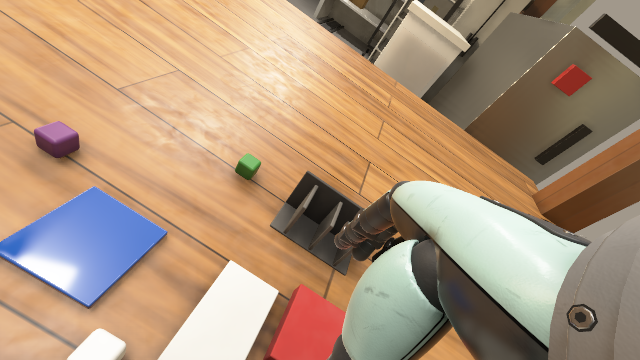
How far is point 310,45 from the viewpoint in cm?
103.4

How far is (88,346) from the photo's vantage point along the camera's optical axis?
0.217 metres

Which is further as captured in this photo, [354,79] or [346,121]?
[354,79]

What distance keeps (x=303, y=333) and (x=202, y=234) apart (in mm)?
174

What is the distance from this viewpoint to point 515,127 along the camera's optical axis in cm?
144.8

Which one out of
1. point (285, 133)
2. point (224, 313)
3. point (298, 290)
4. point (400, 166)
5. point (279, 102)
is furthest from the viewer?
point (400, 166)

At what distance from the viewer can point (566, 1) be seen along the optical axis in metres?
2.798

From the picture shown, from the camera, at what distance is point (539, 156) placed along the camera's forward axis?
1.470 m

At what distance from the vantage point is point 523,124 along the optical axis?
4.688 feet

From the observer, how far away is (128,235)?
0.995 ft

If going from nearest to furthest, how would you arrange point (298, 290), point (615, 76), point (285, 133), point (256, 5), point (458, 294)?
point (458, 294) < point (298, 290) < point (285, 133) < point (256, 5) < point (615, 76)

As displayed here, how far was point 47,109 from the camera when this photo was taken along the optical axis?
0.360 meters

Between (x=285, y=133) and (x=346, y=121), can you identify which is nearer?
(x=285, y=133)

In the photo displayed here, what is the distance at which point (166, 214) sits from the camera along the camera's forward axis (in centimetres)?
34.8

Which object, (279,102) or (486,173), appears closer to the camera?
(279,102)

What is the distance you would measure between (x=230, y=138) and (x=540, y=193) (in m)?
1.284

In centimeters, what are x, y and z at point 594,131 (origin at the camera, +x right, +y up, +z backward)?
(135.2, 23.9, -135.0)

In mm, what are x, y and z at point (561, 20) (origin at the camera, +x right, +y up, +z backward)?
(2353, 1554, -2670)

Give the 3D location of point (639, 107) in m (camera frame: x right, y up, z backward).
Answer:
(1.455, 0.330, -1.248)

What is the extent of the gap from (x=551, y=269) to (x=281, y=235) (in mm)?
380

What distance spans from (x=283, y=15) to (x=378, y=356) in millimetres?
1260

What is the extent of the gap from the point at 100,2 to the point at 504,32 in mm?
2301

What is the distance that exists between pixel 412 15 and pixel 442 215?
2.282m
